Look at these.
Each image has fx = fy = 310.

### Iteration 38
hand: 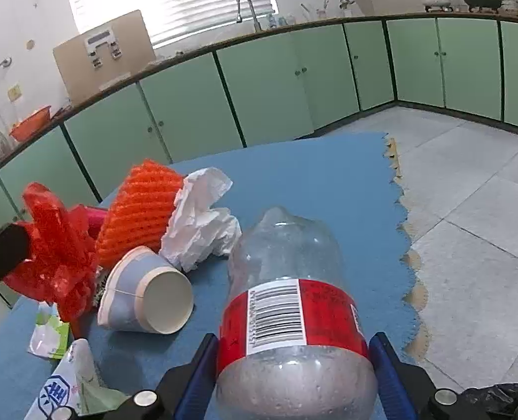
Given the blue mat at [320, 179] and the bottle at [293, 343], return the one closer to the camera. the bottle
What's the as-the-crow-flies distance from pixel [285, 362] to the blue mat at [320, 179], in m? 0.288 metres
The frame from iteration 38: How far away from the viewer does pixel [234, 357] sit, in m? 0.091 metres

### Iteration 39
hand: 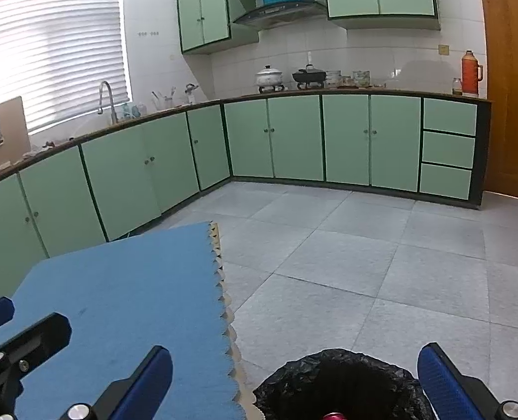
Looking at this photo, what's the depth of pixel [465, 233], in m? 1.474 metres
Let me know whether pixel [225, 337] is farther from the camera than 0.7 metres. no
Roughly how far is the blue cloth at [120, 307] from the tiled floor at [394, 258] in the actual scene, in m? 1.259 metres
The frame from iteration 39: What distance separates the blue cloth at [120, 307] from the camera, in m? 0.463 metres
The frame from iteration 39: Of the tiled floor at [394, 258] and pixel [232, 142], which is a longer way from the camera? pixel [232, 142]
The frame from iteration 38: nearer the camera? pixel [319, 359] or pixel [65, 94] pixel [319, 359]
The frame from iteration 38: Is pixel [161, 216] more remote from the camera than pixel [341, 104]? no
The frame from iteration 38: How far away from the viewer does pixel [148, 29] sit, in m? 1.713 metres
